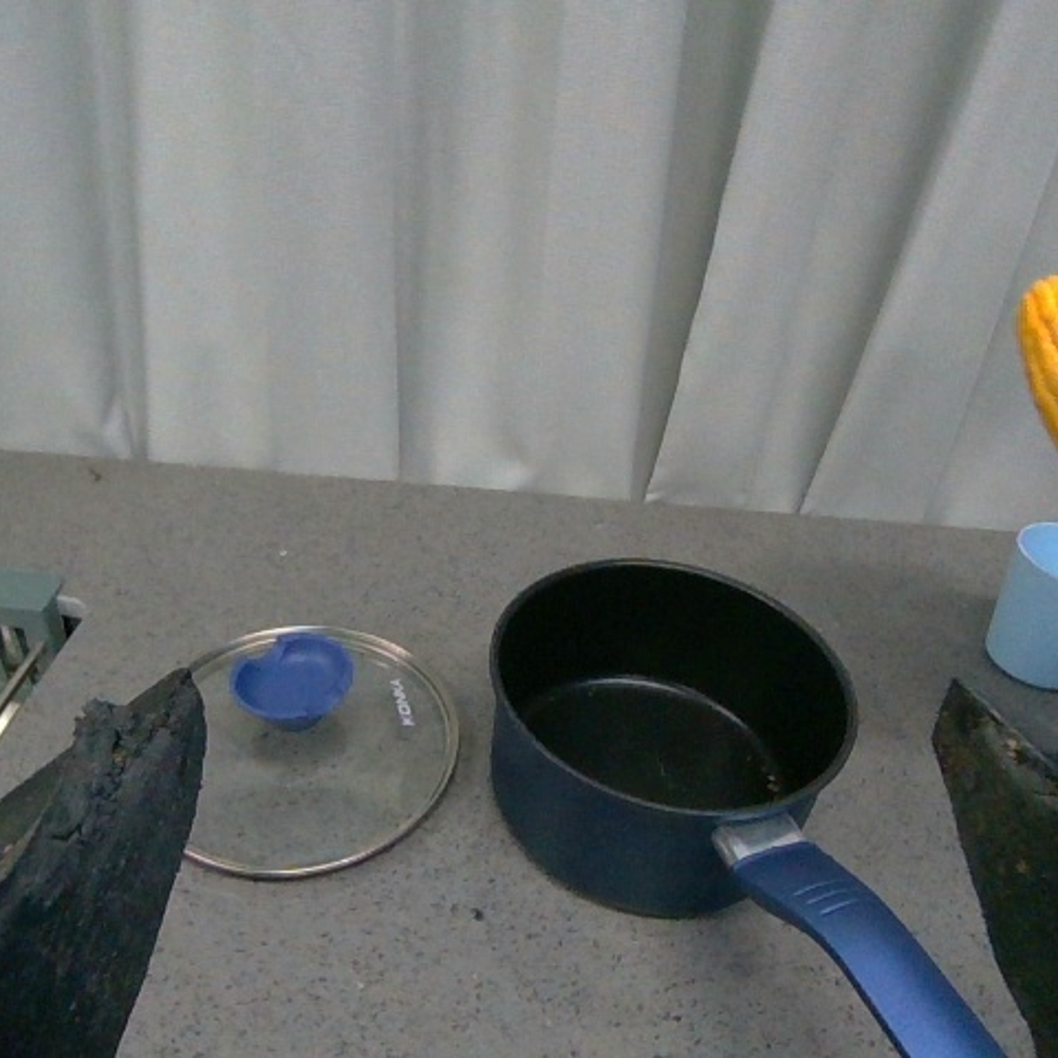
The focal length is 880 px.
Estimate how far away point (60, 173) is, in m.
0.60
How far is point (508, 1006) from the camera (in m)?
0.36
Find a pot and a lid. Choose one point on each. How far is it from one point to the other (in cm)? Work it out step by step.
Pot: pixel (675, 721), depth ~ 50.1 cm
Lid: pixel (333, 737), depth ~ 48.1 cm
Gap in the image plane ~ 19.1 cm
Depth gap = 50.1 - 48.1 = 2.0 cm
Total distance = sqrt(gap in the image plane**2 + depth gap**2) = sqrt(19.1**2 + 2.0**2) = 19.2 cm
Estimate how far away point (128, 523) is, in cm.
64.8
